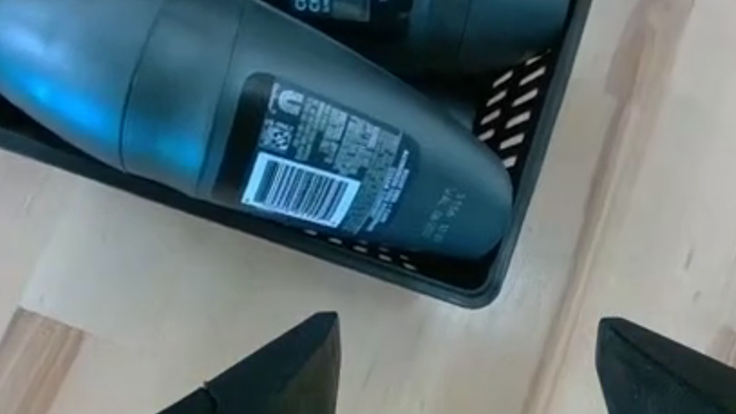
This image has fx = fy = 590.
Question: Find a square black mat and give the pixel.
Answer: This image doesn't seem to have a square black mat in it.

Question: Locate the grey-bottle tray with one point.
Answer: <528, 105>

